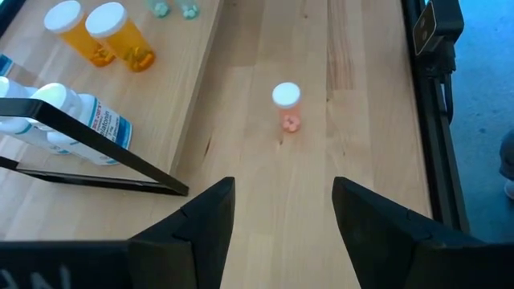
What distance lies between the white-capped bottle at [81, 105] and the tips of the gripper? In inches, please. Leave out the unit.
8.2

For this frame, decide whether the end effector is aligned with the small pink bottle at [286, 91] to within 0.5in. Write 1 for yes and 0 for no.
0

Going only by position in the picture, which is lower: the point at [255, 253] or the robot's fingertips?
the point at [255, 253]

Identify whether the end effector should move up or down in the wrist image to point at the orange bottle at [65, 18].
up

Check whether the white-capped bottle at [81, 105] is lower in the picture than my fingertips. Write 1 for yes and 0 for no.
0

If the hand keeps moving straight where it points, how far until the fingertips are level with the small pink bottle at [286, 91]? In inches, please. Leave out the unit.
6.2

